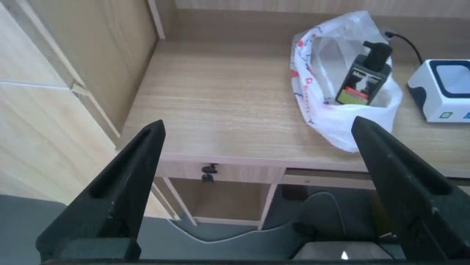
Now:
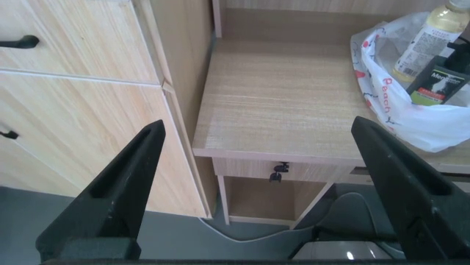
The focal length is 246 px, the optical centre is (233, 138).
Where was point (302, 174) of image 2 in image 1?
[238, 175]
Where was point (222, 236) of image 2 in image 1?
[189, 237]
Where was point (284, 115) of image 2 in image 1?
[213, 116]
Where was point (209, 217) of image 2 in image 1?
[177, 218]
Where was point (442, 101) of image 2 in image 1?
[368, 101]
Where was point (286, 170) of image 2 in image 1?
[215, 171]
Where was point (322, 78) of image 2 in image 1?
[258, 78]
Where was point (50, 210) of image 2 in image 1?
[19, 213]
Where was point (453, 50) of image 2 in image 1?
[369, 49]
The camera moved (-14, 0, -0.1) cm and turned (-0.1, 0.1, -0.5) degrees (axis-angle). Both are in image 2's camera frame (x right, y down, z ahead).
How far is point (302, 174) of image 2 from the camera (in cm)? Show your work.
In image 1: (238, 175)
Lens distortion: small
Corrected for the turn = (238, 175) rotated by (0.1, -0.1, 0.5) degrees = (237, 175)
Parallax in x = 237 - 302 = -65 px
Pixels from centre = 237 - 233 = 4 px
Depth = (focal length * move right - pixels from centre * move ahead) / parallax = (246 * (-14) - 4 * (-0.1)) / (-65) = (-3444 - (-0.4)) / (-65) = -3443.6 / (-65) = 53.0 cm
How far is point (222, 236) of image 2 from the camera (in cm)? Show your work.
In image 1: (189, 237)
Lens distortion: small
Corrected for the turn = (189, 237) rotated by (0.1, -0.1, 0.5) degrees = (188, 236)
Parallax in x = 188 - 222 = -34 px
Pixels from centre = 188 - 233 = -45 px
Depth = (focal length * move right - pixels from centre * move ahead) / parallax = (246 * (-14) - (-45) * (-0.1)) / (-34) = (-3444 - 4.5) / (-34) = -3448.5 / (-34) = 101.4 cm
